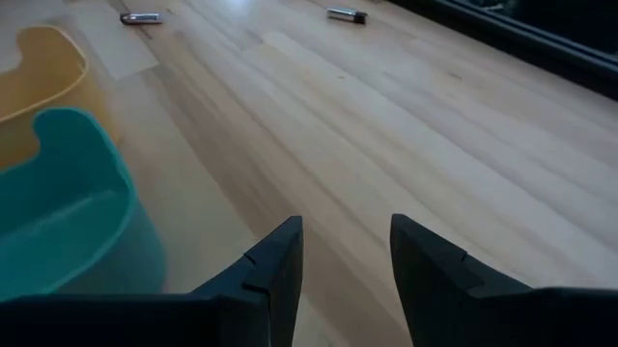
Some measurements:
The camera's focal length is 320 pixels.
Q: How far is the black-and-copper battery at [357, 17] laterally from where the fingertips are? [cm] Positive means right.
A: 3.6
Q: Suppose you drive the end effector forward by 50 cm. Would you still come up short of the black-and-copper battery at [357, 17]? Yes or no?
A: No
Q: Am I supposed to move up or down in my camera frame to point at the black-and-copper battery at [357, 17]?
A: up
